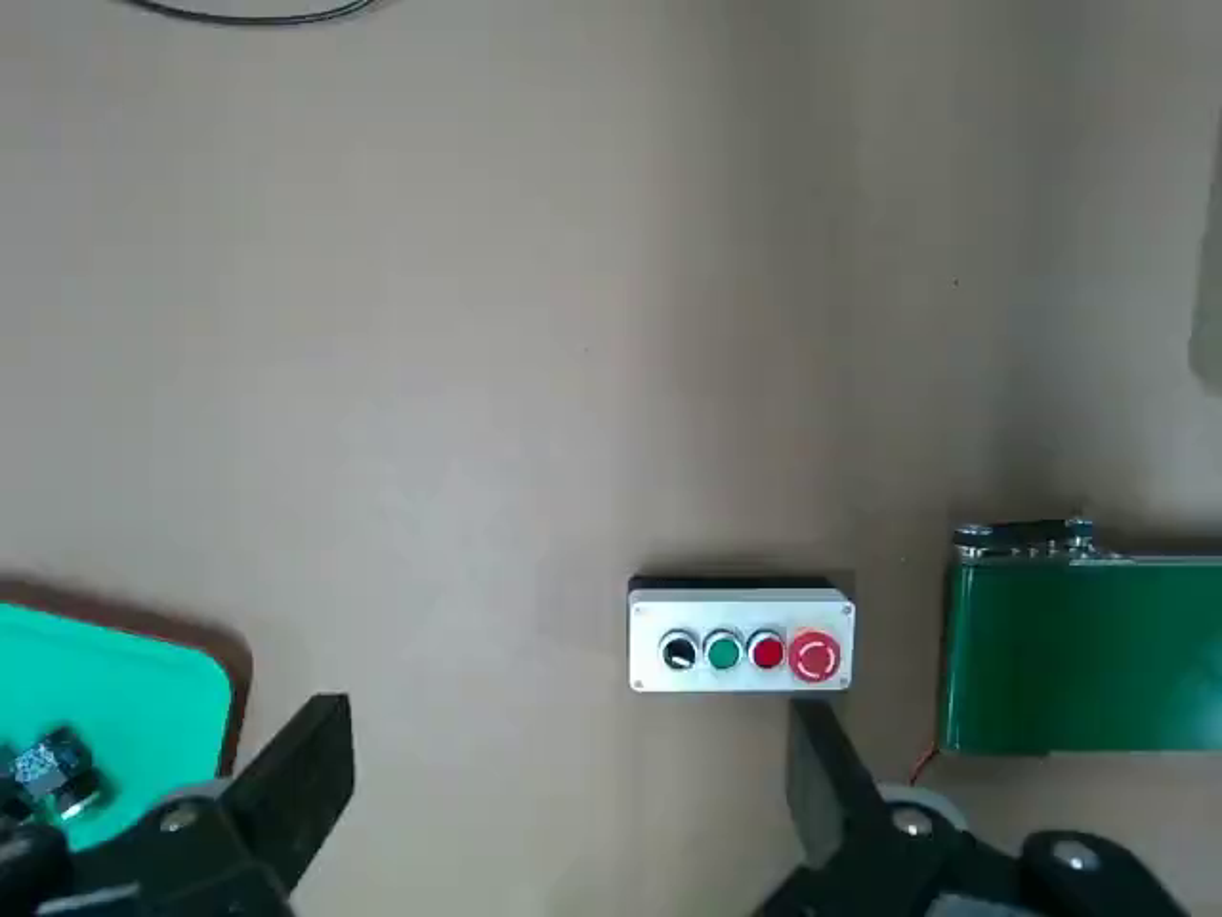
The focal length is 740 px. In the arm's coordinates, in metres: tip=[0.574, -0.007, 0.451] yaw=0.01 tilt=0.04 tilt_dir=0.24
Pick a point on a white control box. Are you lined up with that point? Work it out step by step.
White control box: at (697, 639)
Where the gripper would land: (593, 465)
Offset right in the picture ~ 0.078 m
Offset up in the picture ~ -0.124 m
Picture right, in the arm's axes = (cos(yaw), sin(yaw)) = (cos(0.01), sin(0.01)) = (1.000, 0.010)
Picture up, in the arm's axes = (-sin(yaw), cos(yaw)) = (-0.010, 1.000)
Move = offset right * picture right + offset up * picture up = 0.078 * (1.000, 0.010) + (-0.124) * (-0.010, 1.000) = (0.079, -0.123) m
Target = tip + move = (0.574, -0.007) + (0.079, -0.123) = (0.653, -0.130) m
Distance to move = sqrt(0.079**2 + (-0.123)**2) = 0.146 m
Lined up (within 0.02 m)? 0.146 >= 0.02, so no
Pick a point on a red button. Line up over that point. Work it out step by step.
Red button: at (816, 650)
Where the gripper would land: (593, 465)
Offset right in the picture ~ 0.164 m
Offset up in the picture ~ -0.130 m
Picture right, in the arm's axes = (cos(yaw), sin(yaw)) = (cos(0.01), sin(0.01)) = (1.000, 0.010)
Picture up, in the arm's axes = (-sin(yaw), cos(yaw)) = (-0.010, 1.000)
Move = offset right * picture right + offset up * picture up = 0.164 * (1.000, 0.010) + (-0.130) * (-0.010, 1.000) = (0.165, -0.128) m
Target = tip + move = (0.574, -0.007) + (0.165, -0.128) = (0.739, -0.135) m
Distance to move = sqrt(0.165**2 + (-0.128)**2) = 0.209 m
Lined up to begin with (within 0.02 m)? 0.209 >= 0.02, so no
